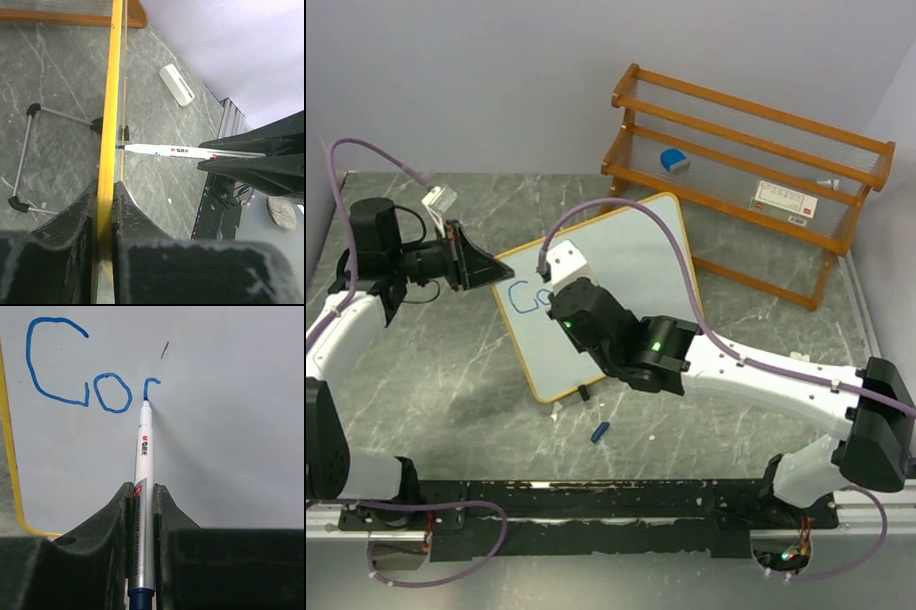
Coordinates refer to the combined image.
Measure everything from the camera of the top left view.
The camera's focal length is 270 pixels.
the white marker near (168,150) along-axis offset from fingertips (mm) = 65
the white marker near (168,150) left or right of hand = right
